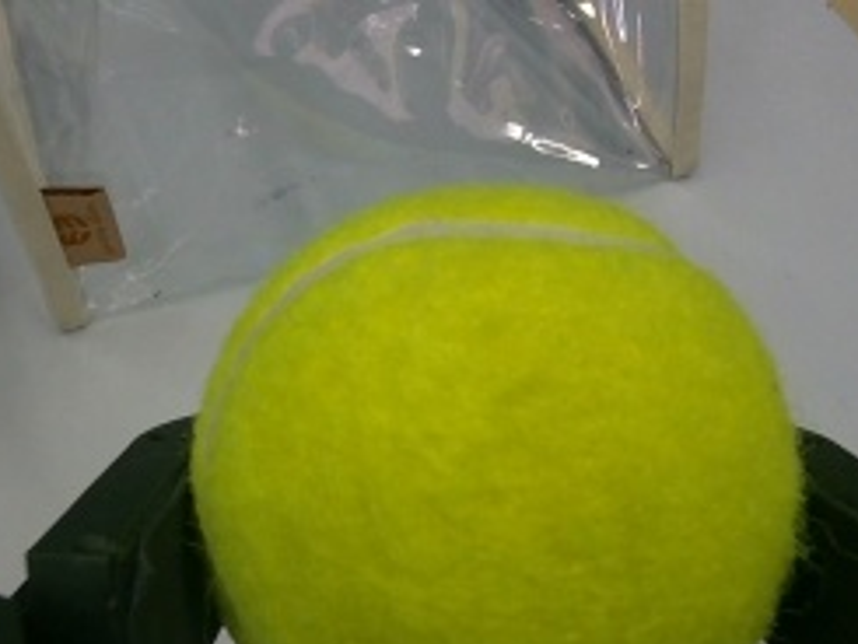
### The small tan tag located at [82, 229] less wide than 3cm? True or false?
true

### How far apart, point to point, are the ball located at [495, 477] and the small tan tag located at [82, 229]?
21cm

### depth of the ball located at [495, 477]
6cm

